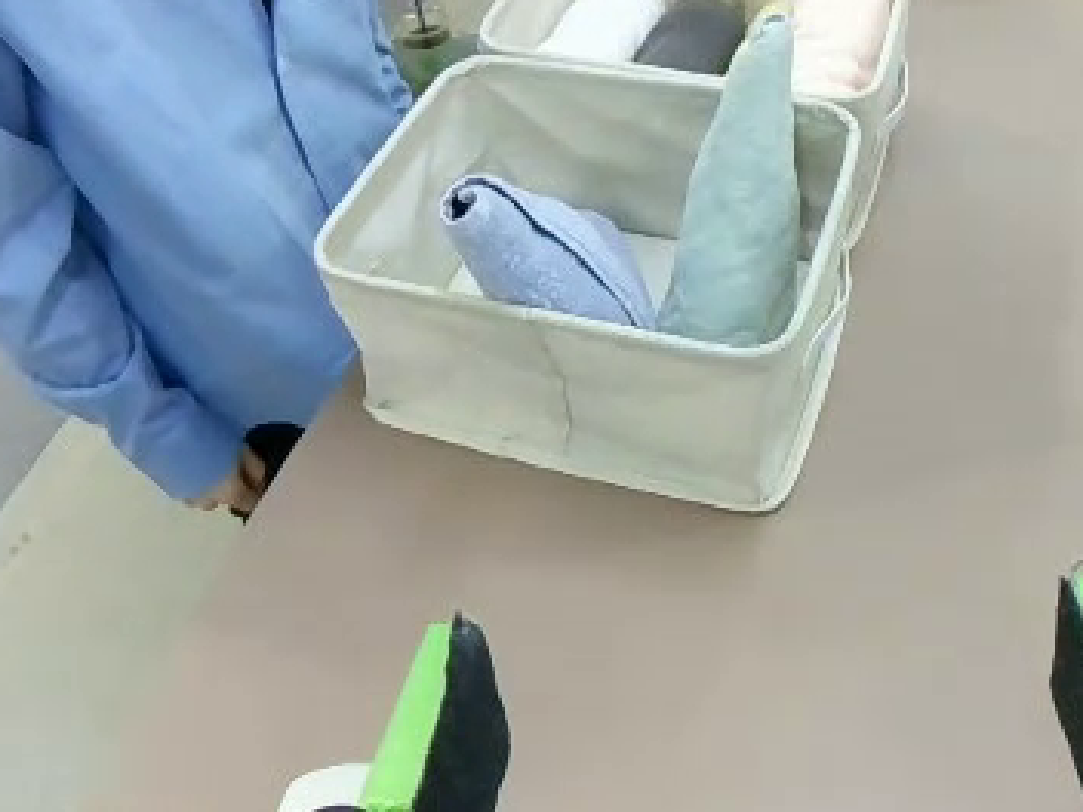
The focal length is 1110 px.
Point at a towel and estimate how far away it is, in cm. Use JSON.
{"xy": [733, 287], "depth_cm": 64.5}
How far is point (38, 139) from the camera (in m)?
0.682
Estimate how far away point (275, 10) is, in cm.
78.1
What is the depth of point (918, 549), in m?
0.620
